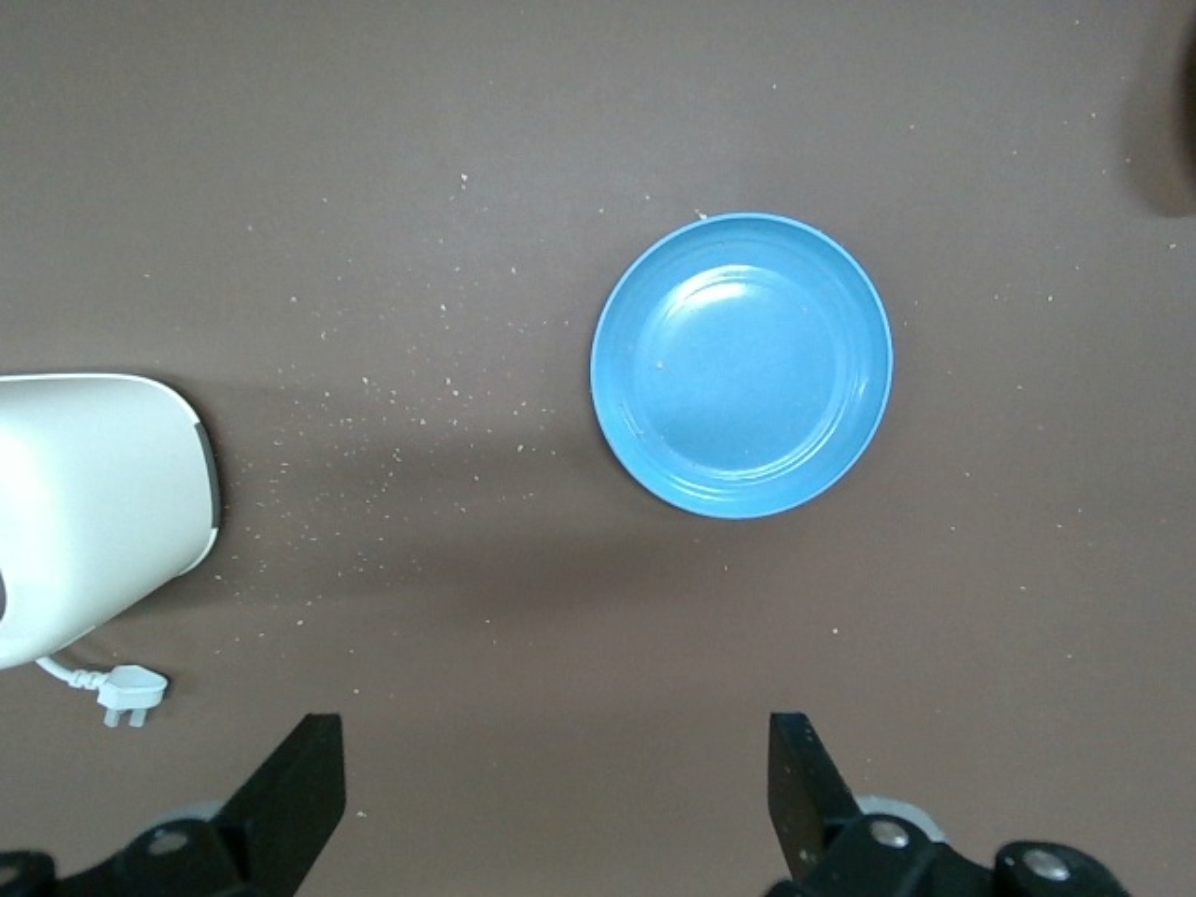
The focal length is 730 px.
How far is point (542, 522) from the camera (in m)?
0.51
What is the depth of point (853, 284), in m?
0.47
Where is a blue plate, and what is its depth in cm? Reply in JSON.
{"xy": [740, 365], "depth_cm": 48.8}
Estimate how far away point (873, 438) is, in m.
0.51
